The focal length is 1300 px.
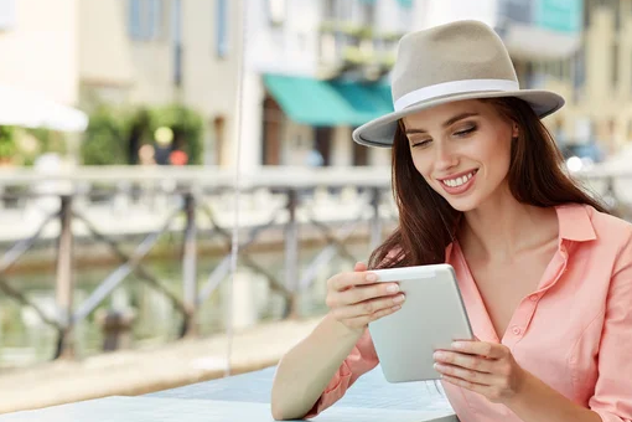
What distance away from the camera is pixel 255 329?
6.11 metres

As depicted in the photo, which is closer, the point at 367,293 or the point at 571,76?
the point at 367,293

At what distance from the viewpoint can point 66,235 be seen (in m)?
5.62

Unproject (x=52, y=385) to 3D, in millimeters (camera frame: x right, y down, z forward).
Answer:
(-912, 603, 4487)

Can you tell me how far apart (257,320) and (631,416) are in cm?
715

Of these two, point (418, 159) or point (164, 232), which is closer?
point (418, 159)

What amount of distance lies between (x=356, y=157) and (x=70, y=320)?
20.1 meters

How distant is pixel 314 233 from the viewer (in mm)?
9344

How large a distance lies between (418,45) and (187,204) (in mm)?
4679

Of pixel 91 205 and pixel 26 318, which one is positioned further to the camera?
pixel 91 205

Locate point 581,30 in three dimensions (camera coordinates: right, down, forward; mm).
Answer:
(6665, -4521, 32754)

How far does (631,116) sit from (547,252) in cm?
3338

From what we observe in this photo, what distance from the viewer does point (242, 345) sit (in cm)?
538

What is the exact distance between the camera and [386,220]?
816 centimetres

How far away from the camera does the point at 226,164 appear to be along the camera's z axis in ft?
70.4

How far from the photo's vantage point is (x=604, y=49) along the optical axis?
33.9 metres

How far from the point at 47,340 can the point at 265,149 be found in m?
15.4

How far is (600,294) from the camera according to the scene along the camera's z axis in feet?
5.46

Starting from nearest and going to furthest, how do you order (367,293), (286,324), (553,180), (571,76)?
1. (367,293)
2. (553,180)
3. (286,324)
4. (571,76)

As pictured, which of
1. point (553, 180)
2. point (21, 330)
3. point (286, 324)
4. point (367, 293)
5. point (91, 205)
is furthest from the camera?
point (91, 205)

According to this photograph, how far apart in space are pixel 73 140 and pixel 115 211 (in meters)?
5.94

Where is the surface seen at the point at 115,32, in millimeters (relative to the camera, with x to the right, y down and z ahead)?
(-3007, -2672, 19524)

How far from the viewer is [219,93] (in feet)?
70.8
